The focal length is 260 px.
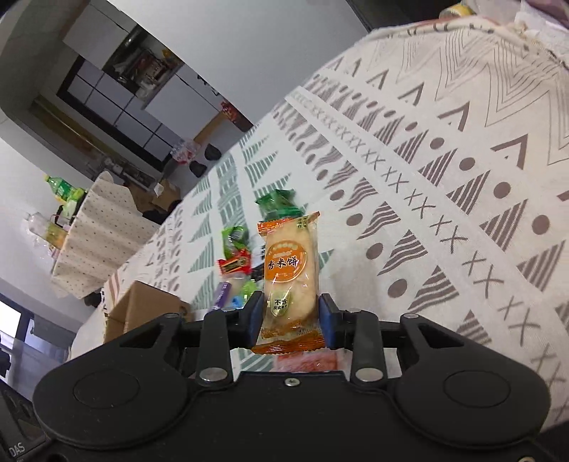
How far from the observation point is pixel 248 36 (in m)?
1.071

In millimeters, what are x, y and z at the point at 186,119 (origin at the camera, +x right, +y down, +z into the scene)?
(-1054, -1143, 2333)

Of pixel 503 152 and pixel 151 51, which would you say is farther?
pixel 151 51

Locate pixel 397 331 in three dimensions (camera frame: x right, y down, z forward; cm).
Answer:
(3.8, 3.5, 8.6)

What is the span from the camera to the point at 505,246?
0.465 feet

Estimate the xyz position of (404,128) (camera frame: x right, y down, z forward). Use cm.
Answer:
(12.8, -11.9, 26.5)

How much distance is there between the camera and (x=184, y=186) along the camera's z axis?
215.3 centimetres

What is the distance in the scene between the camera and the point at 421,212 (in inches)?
8.28

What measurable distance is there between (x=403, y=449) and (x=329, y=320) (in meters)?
0.067

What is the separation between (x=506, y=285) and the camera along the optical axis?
0.129 metres

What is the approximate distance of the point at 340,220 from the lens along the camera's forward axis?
10.66 inches

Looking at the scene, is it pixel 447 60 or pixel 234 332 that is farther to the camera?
pixel 447 60

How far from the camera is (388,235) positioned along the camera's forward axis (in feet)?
0.733

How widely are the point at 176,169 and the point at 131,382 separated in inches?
114.23

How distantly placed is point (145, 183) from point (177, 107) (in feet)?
3.667

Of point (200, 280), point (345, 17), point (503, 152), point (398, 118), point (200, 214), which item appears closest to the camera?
point (503, 152)

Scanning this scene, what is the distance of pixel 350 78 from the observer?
15.18 inches

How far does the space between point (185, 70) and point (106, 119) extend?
1.314 meters

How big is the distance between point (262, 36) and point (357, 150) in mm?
1232

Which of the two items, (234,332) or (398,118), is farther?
(398,118)

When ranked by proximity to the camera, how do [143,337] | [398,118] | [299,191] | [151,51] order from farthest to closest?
1. [151,51]
2. [299,191]
3. [398,118]
4. [143,337]

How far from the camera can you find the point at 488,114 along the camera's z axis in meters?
0.191

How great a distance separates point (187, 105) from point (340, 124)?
96.17 inches
